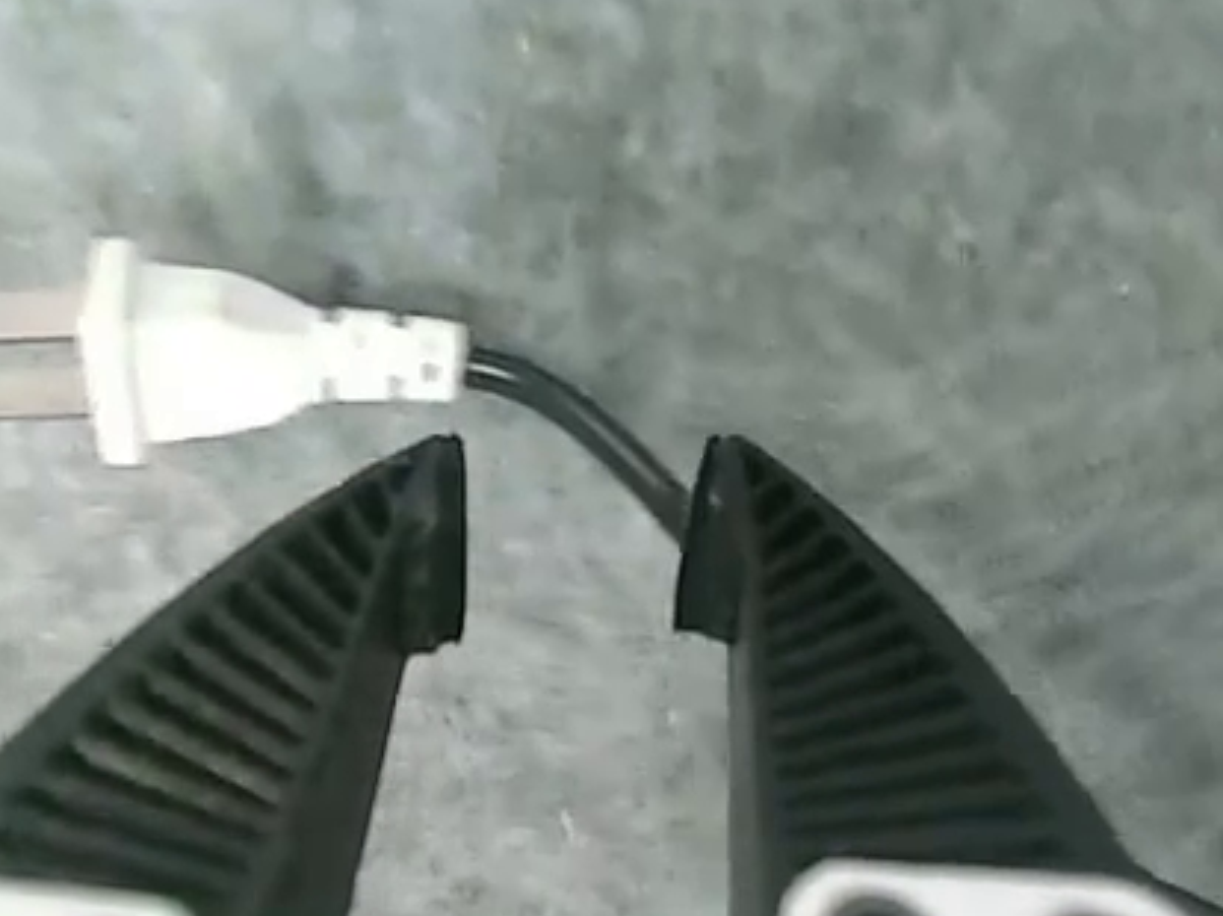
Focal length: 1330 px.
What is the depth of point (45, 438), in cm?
15.4
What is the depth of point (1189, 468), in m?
0.141
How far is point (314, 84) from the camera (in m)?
0.146
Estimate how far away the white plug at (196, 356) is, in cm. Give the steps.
Real size ~ 1.9 cm
Endpoints: (176, 438), (219, 269)
Size in pixels = sqrt((219 - 176)**2 + (438 - 269)**2) = 174 px
Distance = focal length * real size / size in pixels = 1330 * 1.9 / 174 = 14.5 cm
